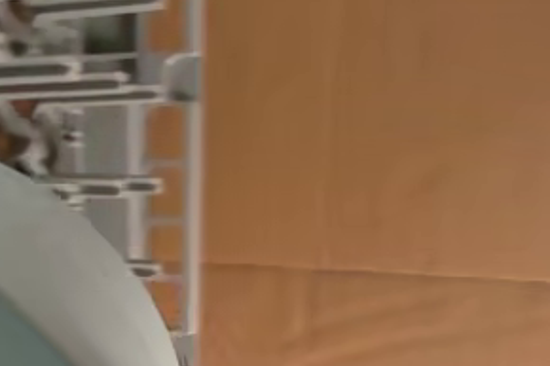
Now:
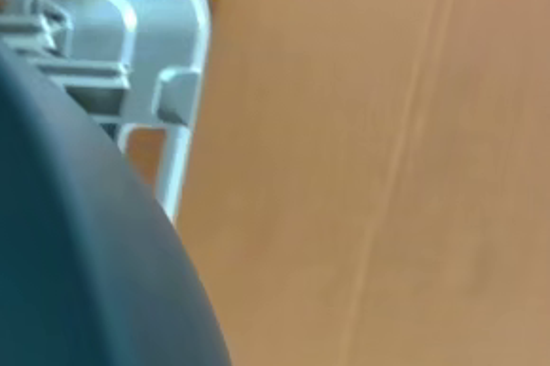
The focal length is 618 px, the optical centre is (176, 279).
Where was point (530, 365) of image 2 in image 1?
[466, 115]
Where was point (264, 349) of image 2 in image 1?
[255, 160]
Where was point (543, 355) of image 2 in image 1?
[474, 105]
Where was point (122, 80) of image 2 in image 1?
out of view
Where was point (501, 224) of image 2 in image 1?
[428, 10]
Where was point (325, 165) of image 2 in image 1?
out of view
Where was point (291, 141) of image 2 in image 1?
out of view
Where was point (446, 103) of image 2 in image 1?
out of view
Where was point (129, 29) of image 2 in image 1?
out of view
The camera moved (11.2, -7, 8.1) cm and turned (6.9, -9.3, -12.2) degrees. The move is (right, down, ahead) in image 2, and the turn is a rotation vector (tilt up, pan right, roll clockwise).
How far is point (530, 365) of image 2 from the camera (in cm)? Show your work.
Match in image 1: (466, 115)
Lens distortion: small
Without the rotation = (466, 115) rotated by (-6.9, 9.3, 12.2) degrees = (615, 261)
Shift in y = 261 - 365 = -104 px
Pixels from centre = 261 - 279 = -18 px
Depth = (focal length * move down - pixels from centre * move ahead) / shift = (618 * (-7) - (-18) * 8.1) / (-104) = (-4326 - (-145.8)) / (-104) = -4180.2 / (-104) = 40.2 cm
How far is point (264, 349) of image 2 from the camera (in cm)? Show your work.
Match in image 1: (255, 160)
Lens distortion: small
Without the rotation = (255, 160) rotated by (-6.9, 9.3, 12.2) degrees = (374, 263)
Shift in x = 374 - 264 = 110 px
Pixels from centre = 374 - 176 = 198 px
Depth = (focal length * move right - pixels from centre * move ahead) / shift = (618 * 11.2 - 198 * 8.1) / 110 = (6921.6 - 1603.8) / 110 = 5317.8 / 110 = 48.3 cm
